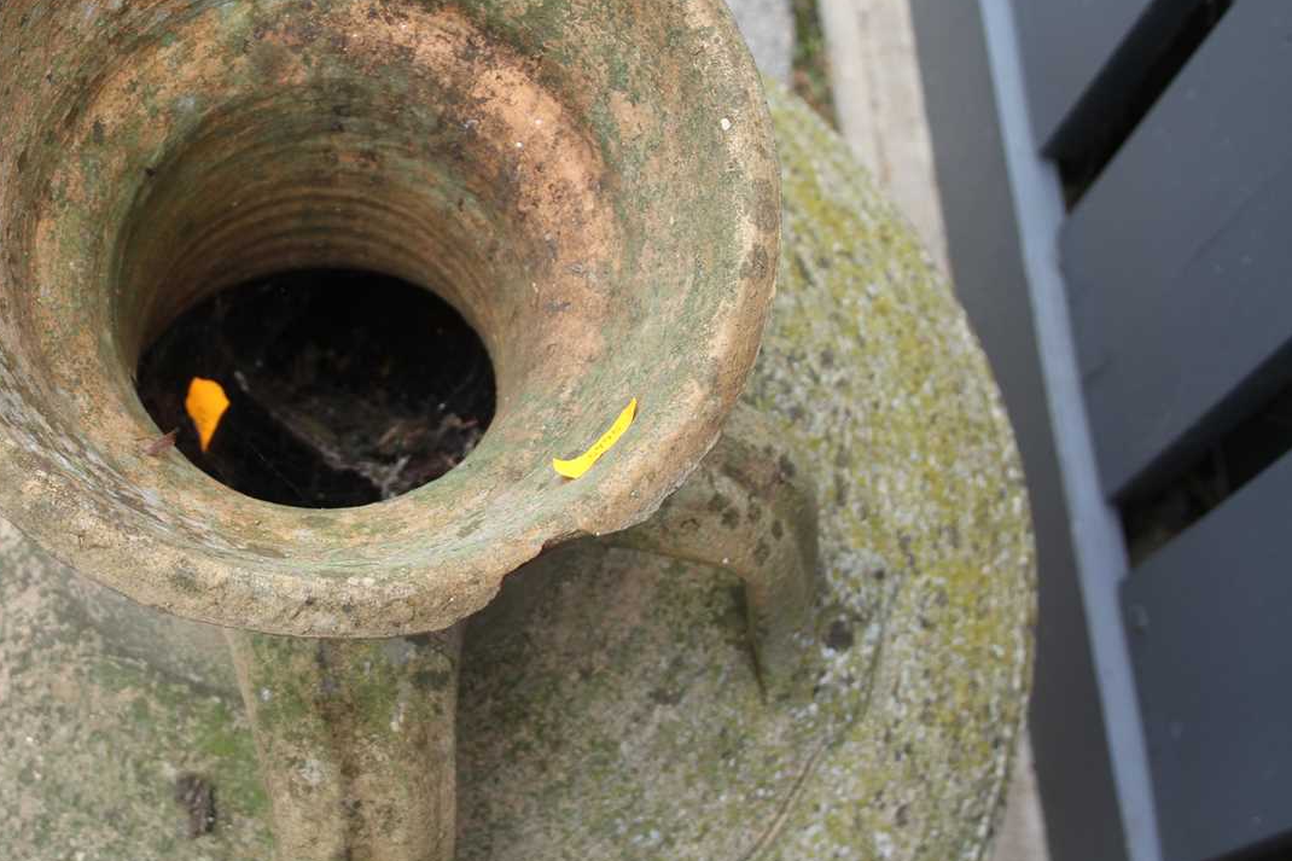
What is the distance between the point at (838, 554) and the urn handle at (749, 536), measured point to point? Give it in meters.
approx 0.142 m
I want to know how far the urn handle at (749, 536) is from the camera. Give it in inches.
About 31.1 in from the camera.
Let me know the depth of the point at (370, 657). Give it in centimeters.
74.3 cm from the camera.
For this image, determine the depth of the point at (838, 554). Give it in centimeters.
Approximately 92.1 cm.
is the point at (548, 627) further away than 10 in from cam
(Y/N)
Y
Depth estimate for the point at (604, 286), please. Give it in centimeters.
I'd say 75.2 cm.
